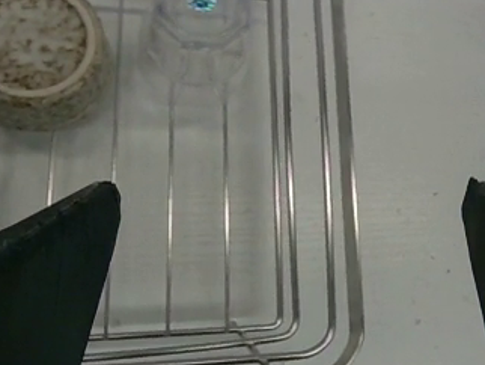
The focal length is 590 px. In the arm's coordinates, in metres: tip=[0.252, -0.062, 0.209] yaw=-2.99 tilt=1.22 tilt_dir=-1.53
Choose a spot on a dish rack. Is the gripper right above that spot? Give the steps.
Dish rack: pixel (234, 296)
Spot straight below the gripper: (202, 293)
Offset right in the picture ~ 0.018 m
Offset up in the picture ~ -0.001 m
Picture right, in the arm's axes = (cos(yaw), sin(yaw)) = (cos(-2.99), sin(-2.99)) = (-0.989, -0.151)
Picture up, in the arm's axes = (-sin(yaw), cos(yaw)) = (0.151, -0.989)
Move = offset right * picture right + offset up * picture up = 0.018 * (-0.989, -0.151) + (-0.001) * (0.151, -0.989) = (-0.018, -0.002) m
Target = tip + move = (0.252, -0.062) + (-0.018, -0.002) = (0.234, -0.064) m
Length of the move = sqrt((-0.018)**2 + (-0.002)**2) = 0.018 m
Lined up (within 0.02 m)? 0.018 < 0.02, so yes
